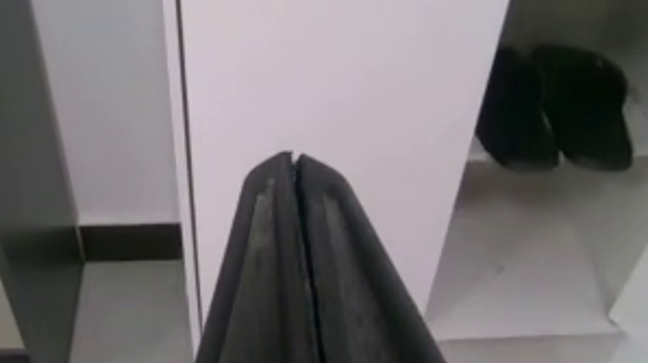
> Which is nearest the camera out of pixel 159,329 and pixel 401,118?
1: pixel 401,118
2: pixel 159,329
1
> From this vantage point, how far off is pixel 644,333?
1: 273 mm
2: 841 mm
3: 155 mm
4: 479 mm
2
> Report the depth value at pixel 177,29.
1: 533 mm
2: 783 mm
1
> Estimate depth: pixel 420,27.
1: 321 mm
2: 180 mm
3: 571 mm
3
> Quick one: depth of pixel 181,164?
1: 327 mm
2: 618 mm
2
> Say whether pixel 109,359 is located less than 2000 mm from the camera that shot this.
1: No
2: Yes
2
